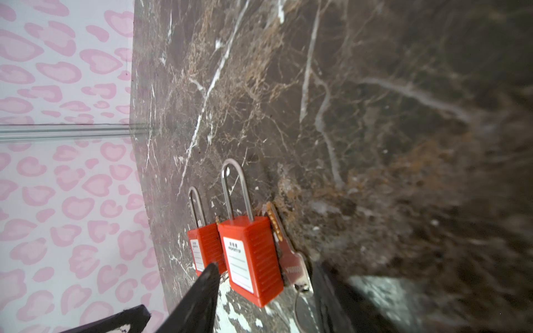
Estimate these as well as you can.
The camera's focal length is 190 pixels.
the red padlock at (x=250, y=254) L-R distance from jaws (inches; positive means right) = -0.3
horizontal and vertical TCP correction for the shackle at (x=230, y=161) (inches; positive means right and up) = -0.9, 1.3
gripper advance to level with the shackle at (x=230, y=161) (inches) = 2.2
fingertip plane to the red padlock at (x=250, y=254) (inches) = 0.6
